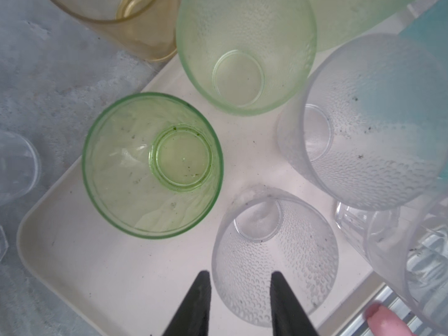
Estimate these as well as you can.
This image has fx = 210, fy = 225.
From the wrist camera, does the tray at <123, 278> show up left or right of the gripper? I'd say left.
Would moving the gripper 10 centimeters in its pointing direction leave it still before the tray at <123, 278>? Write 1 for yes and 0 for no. 0
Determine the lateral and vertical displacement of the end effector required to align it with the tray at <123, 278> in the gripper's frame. It's 10.8 centimeters to the left and 8.9 centimeters down.
